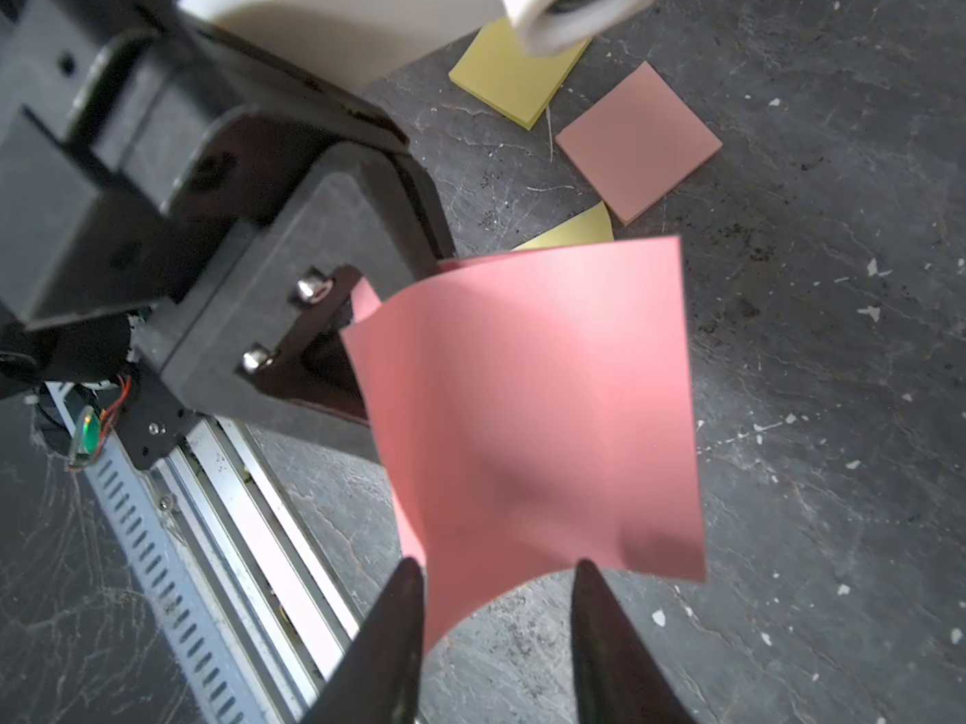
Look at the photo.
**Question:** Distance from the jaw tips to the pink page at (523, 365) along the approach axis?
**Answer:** Still 20 millimeters.

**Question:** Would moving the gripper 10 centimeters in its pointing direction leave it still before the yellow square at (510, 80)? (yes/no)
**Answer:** yes

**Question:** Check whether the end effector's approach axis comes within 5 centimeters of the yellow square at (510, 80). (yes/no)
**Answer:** no

